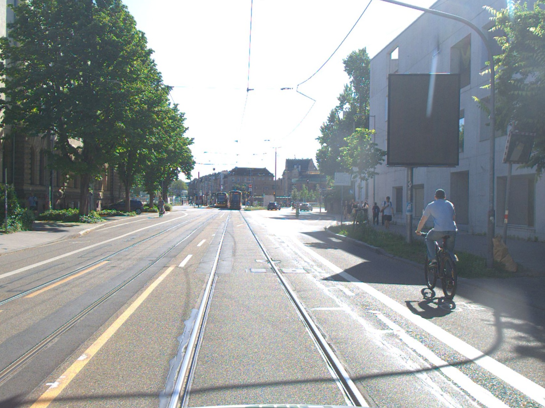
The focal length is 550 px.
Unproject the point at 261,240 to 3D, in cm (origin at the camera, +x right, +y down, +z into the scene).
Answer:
(-47, 146, 2279)

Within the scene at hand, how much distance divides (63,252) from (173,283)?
27.4 feet

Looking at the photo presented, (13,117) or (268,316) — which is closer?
(268,316)

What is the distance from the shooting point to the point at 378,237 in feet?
72.1

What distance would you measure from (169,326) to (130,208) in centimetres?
4877

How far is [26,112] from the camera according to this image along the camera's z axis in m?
36.2

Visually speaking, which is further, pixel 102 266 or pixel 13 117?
pixel 13 117

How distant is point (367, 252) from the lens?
19.4 metres

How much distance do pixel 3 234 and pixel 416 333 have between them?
2140 centimetres

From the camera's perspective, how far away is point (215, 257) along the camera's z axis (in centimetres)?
1546

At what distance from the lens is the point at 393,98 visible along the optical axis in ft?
63.7

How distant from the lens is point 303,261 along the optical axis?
14.9 metres

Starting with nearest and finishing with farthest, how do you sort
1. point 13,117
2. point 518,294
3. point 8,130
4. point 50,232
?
1. point 518,294
2. point 50,232
3. point 13,117
4. point 8,130

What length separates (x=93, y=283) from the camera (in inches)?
403

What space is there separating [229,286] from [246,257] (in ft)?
18.0

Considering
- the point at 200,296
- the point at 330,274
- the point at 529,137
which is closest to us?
the point at 200,296

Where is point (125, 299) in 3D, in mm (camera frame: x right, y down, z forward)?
(-2313, 1433, 8613)

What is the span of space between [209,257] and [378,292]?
672 cm

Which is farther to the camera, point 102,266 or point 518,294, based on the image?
point 102,266

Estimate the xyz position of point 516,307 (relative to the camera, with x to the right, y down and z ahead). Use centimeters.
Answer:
(391, 158, 891)

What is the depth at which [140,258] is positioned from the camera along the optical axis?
15.1m

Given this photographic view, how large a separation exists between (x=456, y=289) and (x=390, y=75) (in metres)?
11.3

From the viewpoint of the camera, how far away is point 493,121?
15133 mm
